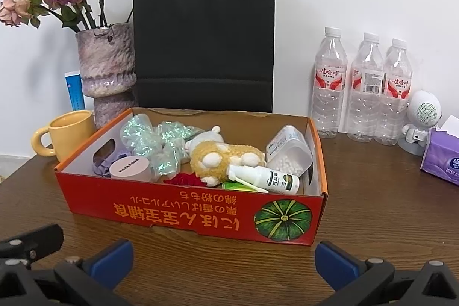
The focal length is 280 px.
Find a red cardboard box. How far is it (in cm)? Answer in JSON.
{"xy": [188, 210], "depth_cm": 29.7}
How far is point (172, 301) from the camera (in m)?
0.241
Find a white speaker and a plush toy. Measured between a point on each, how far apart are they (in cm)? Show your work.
White speaker: pixel (423, 115), depth ≈ 45.2 cm
Plush toy: pixel (225, 158), depth ≈ 37.2 cm
Gap in the image plane ≈ 41.1 cm
Depth gap = 45.2 - 37.2 = 8.0 cm
Distance = √(gap in the image plane² + depth gap²) = √(41.1² + 8.0²) = 41.9 cm
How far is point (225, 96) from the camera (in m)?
0.472
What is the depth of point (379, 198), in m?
0.368
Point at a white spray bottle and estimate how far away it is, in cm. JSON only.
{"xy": [265, 178], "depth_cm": 34.8}
